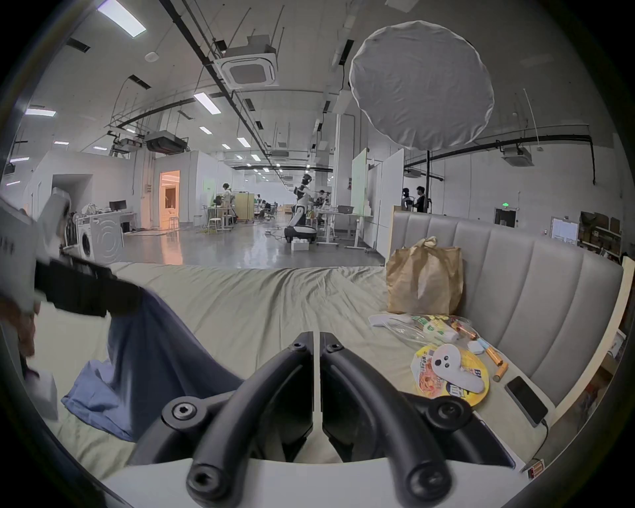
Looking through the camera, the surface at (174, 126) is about 4405 mm away.
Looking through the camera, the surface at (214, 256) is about 2977 mm away.
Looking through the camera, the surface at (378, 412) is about 45 mm away.
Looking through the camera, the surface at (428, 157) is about 1157 mm away.
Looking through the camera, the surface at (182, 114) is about 4197 mm away.
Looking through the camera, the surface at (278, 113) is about 5579 mm away.
